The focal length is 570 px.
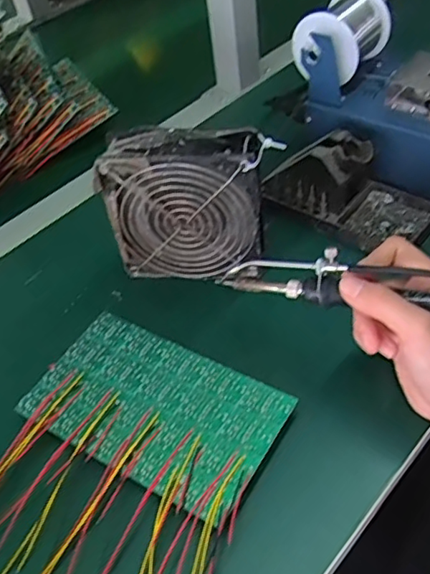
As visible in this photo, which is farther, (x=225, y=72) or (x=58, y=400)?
(x=225, y=72)

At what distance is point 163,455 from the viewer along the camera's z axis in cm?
37.5

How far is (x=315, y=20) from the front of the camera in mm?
508

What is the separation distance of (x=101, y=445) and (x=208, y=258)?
0.179 meters

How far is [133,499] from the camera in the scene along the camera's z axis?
359 mm

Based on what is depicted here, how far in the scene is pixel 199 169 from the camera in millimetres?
421

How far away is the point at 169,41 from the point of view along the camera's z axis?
3.709 ft

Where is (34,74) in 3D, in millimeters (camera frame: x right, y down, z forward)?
(-203, -237, 665)

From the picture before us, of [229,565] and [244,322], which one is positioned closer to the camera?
[229,565]

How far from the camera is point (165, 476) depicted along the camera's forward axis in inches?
14.34

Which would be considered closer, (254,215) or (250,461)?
(250,461)

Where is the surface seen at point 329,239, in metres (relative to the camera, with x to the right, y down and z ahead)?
(0.103, -0.042, 0.517)

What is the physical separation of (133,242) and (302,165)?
0.160 m

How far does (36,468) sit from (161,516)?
9.5 cm

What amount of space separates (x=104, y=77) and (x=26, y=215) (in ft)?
2.155

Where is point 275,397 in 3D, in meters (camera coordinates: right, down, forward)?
(0.042, 0.077, 0.396)

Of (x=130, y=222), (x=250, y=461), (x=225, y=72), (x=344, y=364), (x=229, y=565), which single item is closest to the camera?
(x=229, y=565)

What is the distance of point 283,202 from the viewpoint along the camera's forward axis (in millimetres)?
539

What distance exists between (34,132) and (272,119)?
0.844 feet

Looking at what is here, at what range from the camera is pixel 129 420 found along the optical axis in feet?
1.301

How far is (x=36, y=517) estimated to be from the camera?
36.2 centimetres

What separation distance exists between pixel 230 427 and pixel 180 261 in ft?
0.535

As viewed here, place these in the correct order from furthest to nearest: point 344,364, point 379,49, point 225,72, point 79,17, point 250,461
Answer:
point 79,17 → point 225,72 → point 379,49 → point 344,364 → point 250,461
